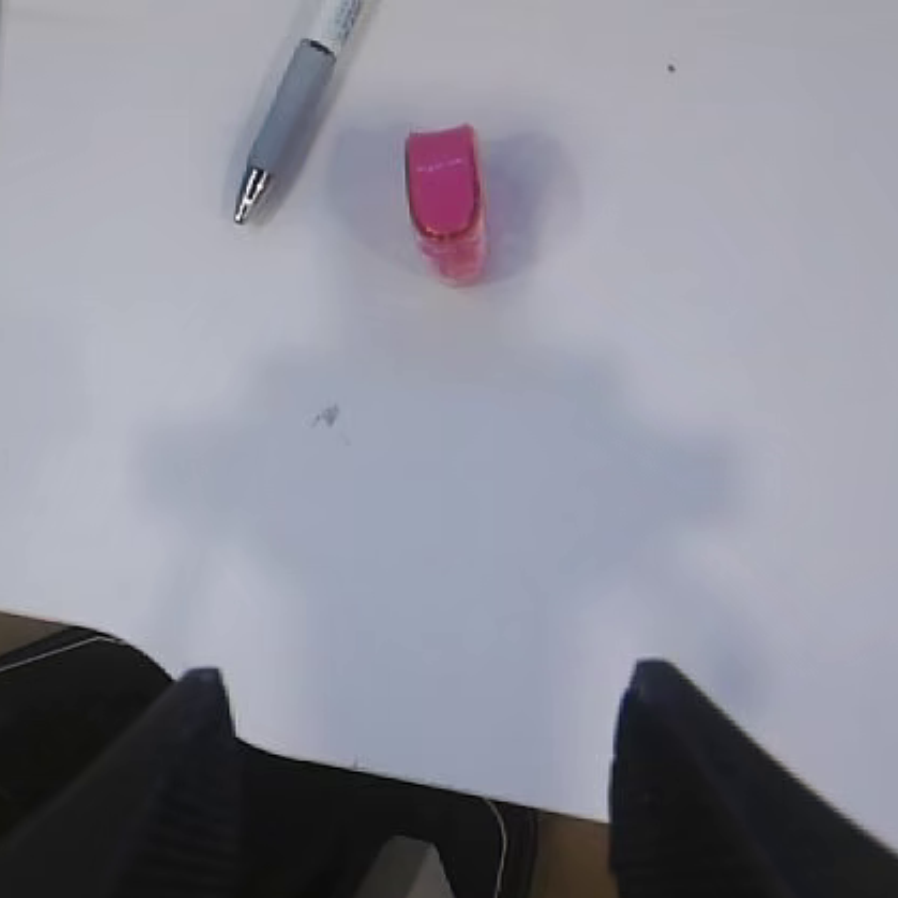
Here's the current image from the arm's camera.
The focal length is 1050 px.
I need the length of the pink pencil sharpener at x=444, y=159. Answer in cm. 4.1 centimeters
How wide must the gripper open to fit around the pink pencil sharpener at x=444, y=159, in cm? 1.9 centimeters
Could you estimate how far the pen at x=305, y=80 is from the camera, in cm? 30.5 centimeters
